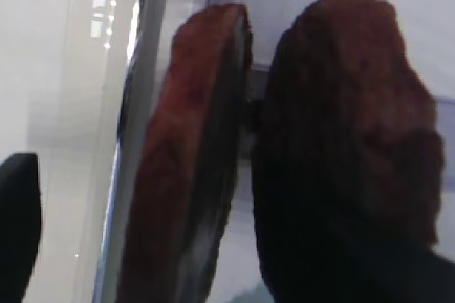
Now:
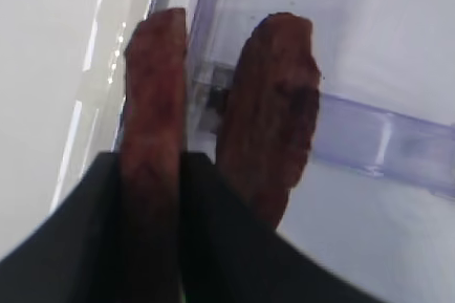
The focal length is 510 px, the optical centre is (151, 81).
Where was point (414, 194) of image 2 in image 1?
out of view
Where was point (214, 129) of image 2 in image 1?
[246, 153]
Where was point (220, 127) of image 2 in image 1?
[254, 150]
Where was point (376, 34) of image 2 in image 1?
out of view
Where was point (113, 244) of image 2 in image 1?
on the gripper
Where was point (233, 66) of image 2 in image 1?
[265, 67]
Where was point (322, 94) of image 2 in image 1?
hidden
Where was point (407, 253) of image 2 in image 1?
out of view
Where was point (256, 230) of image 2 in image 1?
on the gripper
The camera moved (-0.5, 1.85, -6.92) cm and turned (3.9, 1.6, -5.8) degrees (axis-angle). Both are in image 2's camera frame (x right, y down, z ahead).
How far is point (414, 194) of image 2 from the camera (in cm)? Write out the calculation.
Same point in image 1: out of view, so can't triangulate
Depth ≈ 26.4 cm
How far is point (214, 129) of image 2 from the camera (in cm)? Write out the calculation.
Same point in image 1: (246, 153)
Lens distortion: small
Without the rotation = (246, 153) rotated by (-3.9, -1.6, 5.8) degrees = (223, 197)
Parallax in y = 197 - 129 = 68 px
Pixels from centre = 197 - 81 = 116 px
Depth = (focal length * move down - pixels from centre * move ahead) / parallax = (510 * 1.85 - 116 * (-6.92)) / 68 = (943.5 - (-802.72)) / 68 = 1746.22 / 68 = 25.7 cm
